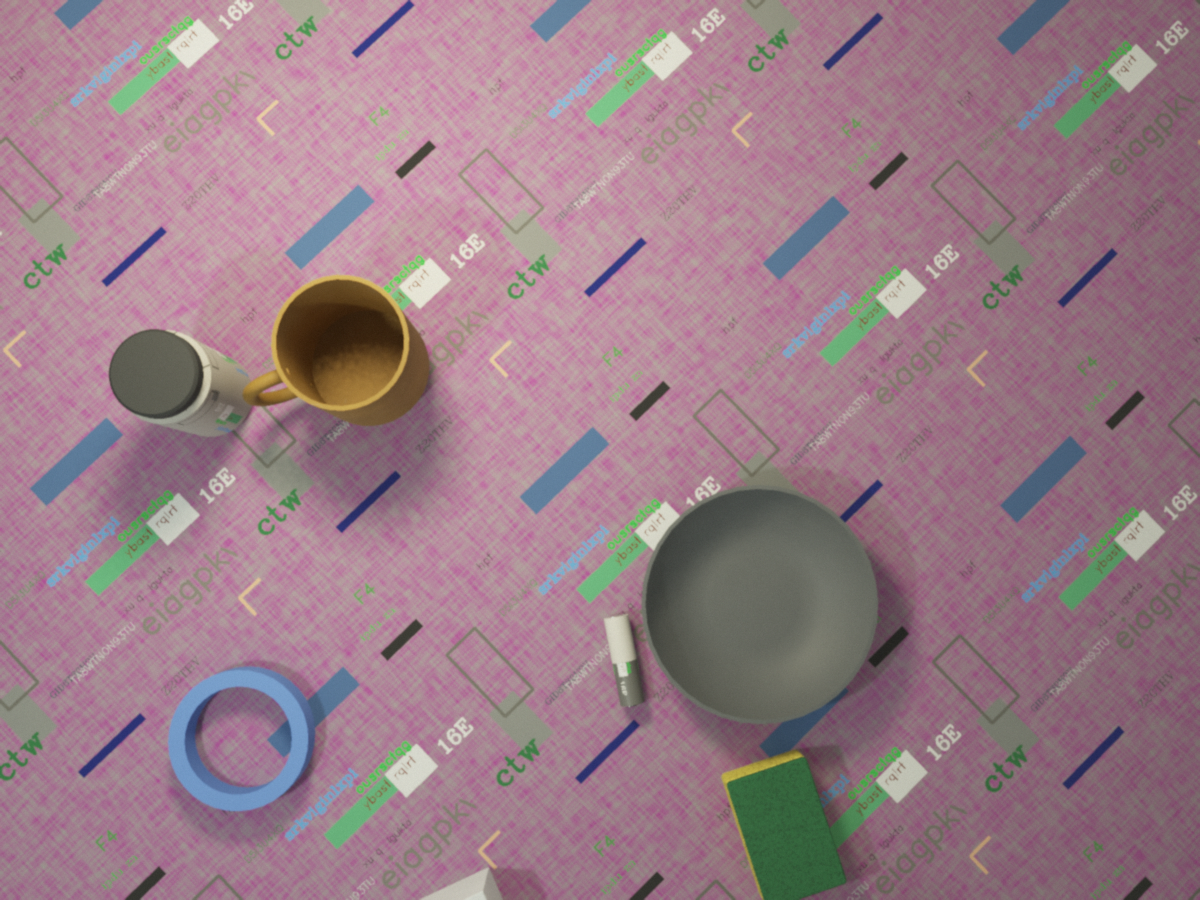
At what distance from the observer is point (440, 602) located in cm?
87.8

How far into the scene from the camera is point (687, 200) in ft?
2.964

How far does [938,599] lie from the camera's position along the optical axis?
887 millimetres

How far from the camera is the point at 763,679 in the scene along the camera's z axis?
2.850 feet

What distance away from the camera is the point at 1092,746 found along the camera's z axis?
2.893 ft

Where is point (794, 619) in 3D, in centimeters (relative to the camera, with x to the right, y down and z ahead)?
(14.4, 12.6, 87.9)

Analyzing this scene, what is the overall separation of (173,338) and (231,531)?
178mm

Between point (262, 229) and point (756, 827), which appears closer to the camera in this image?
point (756, 827)

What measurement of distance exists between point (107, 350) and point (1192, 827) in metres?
0.882

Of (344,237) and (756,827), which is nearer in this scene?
(756,827)

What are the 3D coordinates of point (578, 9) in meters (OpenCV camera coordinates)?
(-0.017, -0.339, 0.912)

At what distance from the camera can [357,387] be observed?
88.3cm

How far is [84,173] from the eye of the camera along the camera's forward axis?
89.4 cm

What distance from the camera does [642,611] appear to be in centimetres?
84.2

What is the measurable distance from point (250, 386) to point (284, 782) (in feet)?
0.931

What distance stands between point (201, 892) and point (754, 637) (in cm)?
44.3
